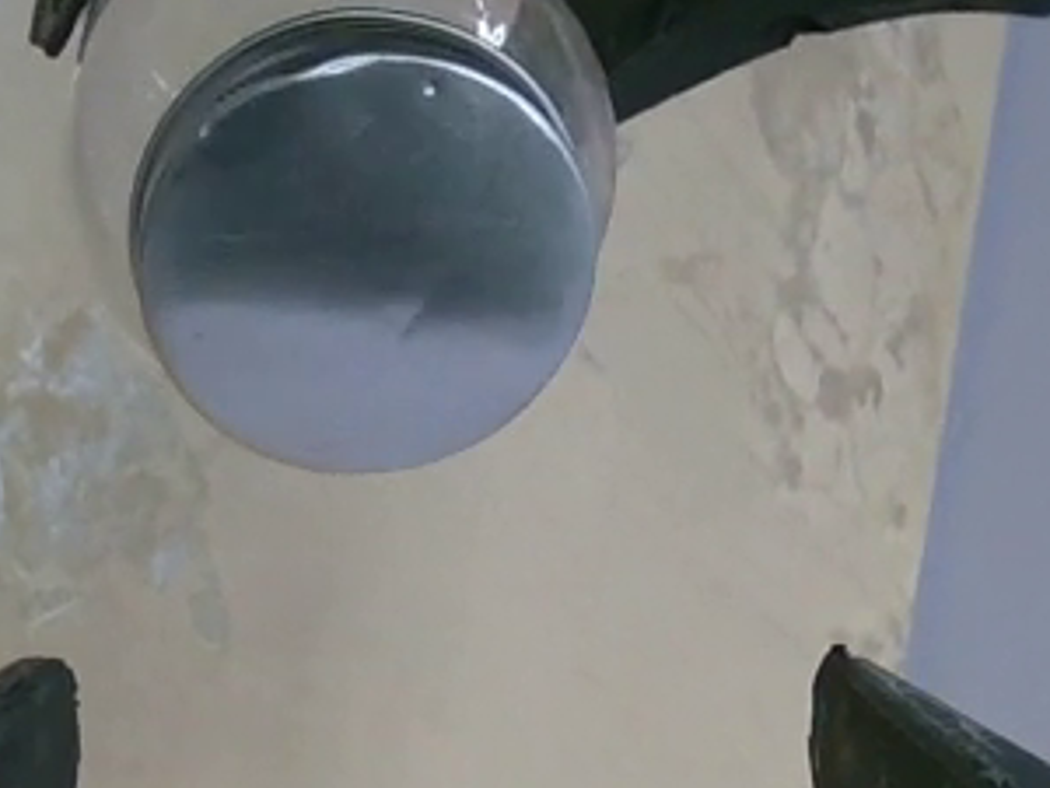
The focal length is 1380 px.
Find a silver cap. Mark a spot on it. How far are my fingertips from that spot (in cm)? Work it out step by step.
Where the fingertips would meet: pixel (438, 688), depth ≈ 14.9 cm
Silver cap: pixel (365, 239), depth ≈ 15.5 cm
Forward = object depth - fingertip depth = 15.5 - 14.9 = 0.6 cm
Right of the fingertips ≈ -0.8 cm
Down from the fingertips ≈ -5.0 cm
Total distance = √(forward² + right² + down²) = √(0.6² + (-0.8)² + (-5.0)²) = 5.1 cm
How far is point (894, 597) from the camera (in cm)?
66.4
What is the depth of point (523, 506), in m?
0.528
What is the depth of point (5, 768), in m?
0.127
